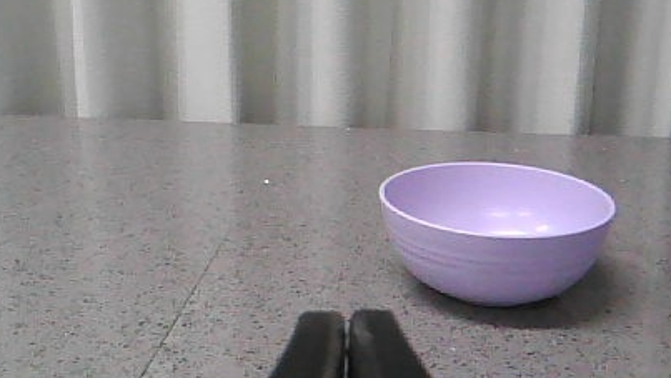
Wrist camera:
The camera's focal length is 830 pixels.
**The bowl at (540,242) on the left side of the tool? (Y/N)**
N

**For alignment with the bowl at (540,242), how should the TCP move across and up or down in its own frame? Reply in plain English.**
The in-plane displacement from the gripper axis to the bowl at (540,242) amounts to 10.0cm right and 11.6cm down.

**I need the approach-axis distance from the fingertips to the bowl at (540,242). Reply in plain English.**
To be level with the bowl at (540,242), the gripper must still advance 27.5cm.

